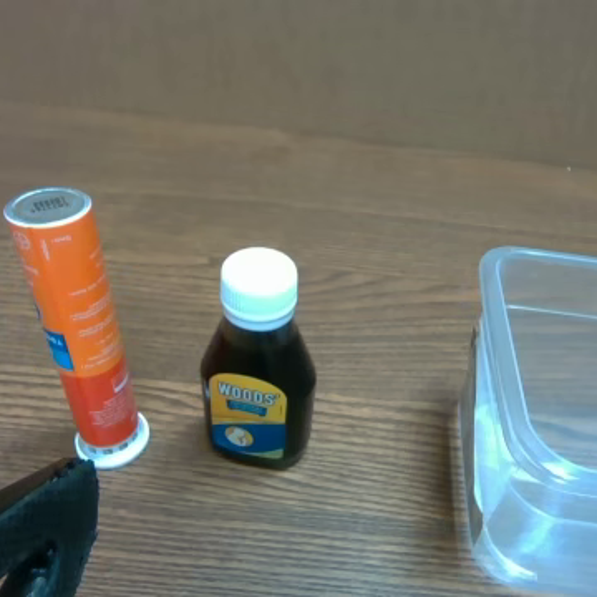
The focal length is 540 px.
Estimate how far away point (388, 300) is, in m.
0.38
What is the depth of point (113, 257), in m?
0.38
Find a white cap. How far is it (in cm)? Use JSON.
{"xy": [257, 292], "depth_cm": 20.2}
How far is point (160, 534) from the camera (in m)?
0.24
